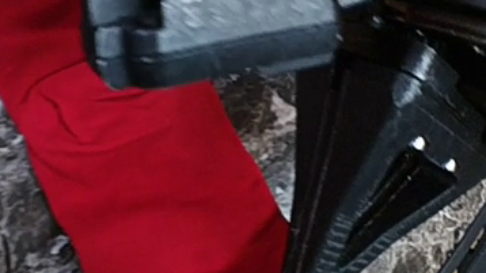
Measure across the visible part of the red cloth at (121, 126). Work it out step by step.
Real span ≈ 7.7 cm
Endpoints: (34, 168), (210, 85)
Span in the image = sqrt((210 - 34)^2 + (168 - 85)^2) = 195 px
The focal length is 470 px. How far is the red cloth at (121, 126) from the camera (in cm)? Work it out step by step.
Depth = focal length * real span / span in the image = 470 * 7.7 / 195 = 18.6 cm
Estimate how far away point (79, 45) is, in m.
0.17
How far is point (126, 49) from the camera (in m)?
0.08
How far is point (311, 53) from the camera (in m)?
0.09
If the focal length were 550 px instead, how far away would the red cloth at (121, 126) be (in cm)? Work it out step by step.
Depth = focal length * real span / span in the image = 550 * 7.7 / 195 = 21.7 cm
